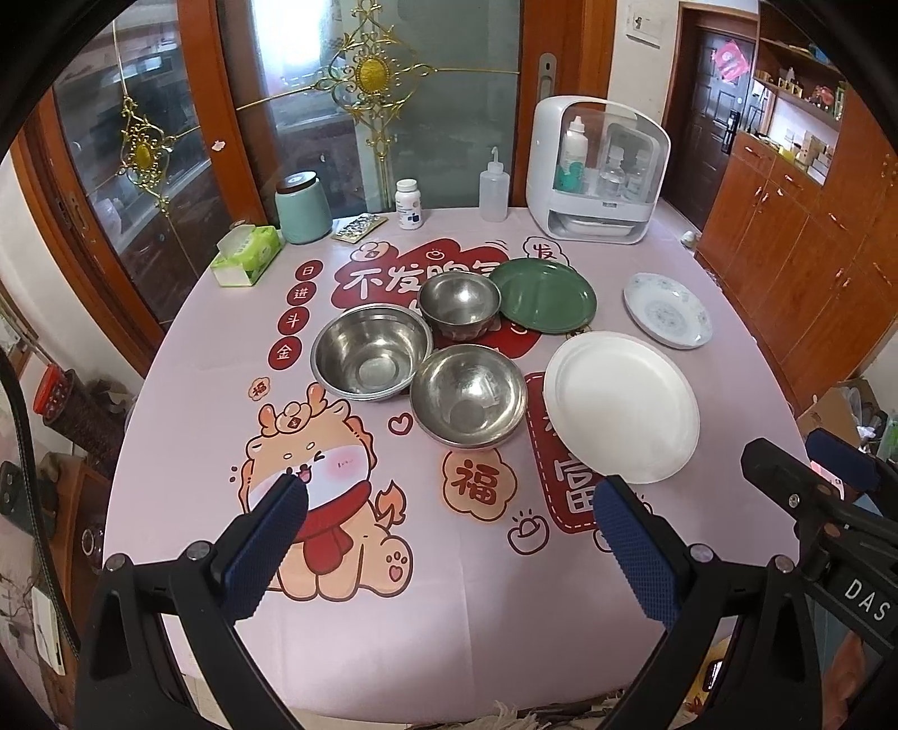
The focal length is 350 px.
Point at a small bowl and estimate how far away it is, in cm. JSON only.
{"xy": [459, 306], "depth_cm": 47.7}
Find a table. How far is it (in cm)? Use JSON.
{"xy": [449, 646], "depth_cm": 26.3}
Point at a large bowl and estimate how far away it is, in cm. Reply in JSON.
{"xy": [371, 351], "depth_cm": 46.5}
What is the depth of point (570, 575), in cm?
29.9
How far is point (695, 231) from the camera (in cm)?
217.2
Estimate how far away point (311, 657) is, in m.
0.248
